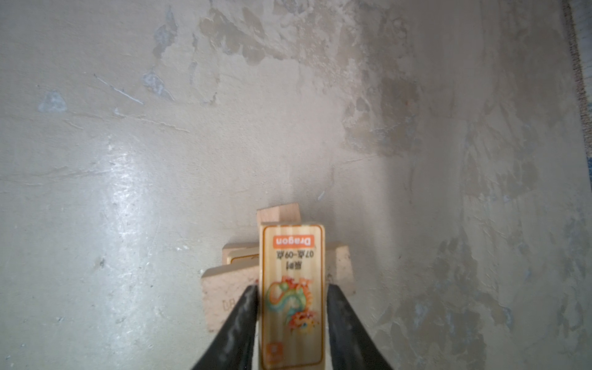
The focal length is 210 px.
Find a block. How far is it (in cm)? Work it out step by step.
Location: (293, 293)
Endpoints: (259, 296), (325, 296)
Apparent size = 325 − 259 = 66 px
Real size ≈ 2.8 cm
Depth = focal length × real size / apparent size = 210 × 2.8 / 66 = 8.9 cm
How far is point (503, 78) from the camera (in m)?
0.229
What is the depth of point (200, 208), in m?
0.166
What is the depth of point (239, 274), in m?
0.099
